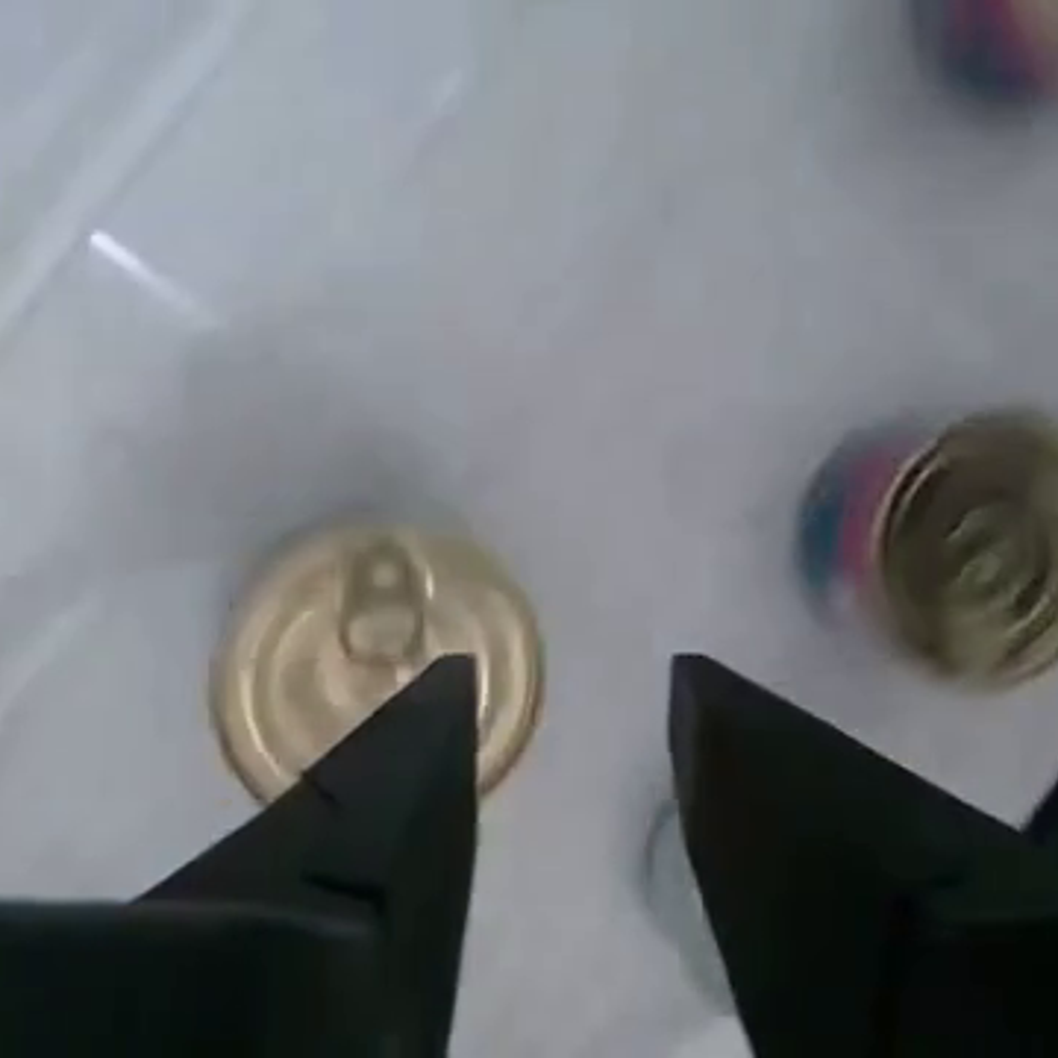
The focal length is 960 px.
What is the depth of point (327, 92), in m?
0.259
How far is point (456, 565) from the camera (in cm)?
24.7
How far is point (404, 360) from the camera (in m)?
0.277
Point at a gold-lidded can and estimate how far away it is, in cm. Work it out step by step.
Location: (953, 515)
Edges: (955, 421), (955, 683)
Size in pixels = 683 - 421 = 262 px
Real size ≈ 8.0 cm
Distance = focal length · real size / size in pixels = 960 · 8.0 / 262 = 29.3 cm
